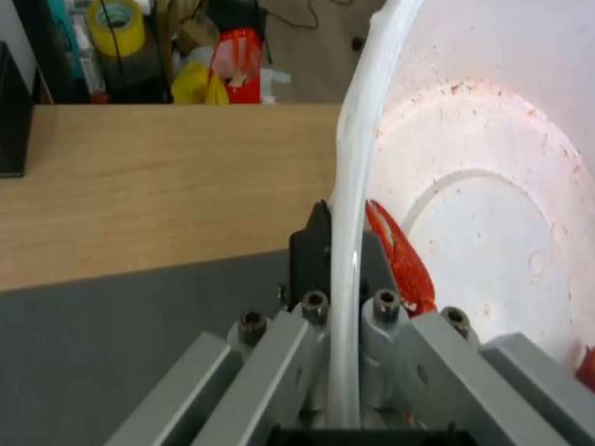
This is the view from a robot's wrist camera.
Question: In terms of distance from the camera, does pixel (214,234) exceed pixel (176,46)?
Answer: no

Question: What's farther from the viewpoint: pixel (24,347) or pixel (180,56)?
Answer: pixel (180,56)

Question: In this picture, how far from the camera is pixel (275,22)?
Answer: roughly 79.0 inches

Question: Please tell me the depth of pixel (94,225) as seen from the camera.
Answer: roughly 19.0 inches

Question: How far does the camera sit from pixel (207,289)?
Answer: roughly 18.9 inches

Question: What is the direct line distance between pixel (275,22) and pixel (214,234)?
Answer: roughly 70.0 inches

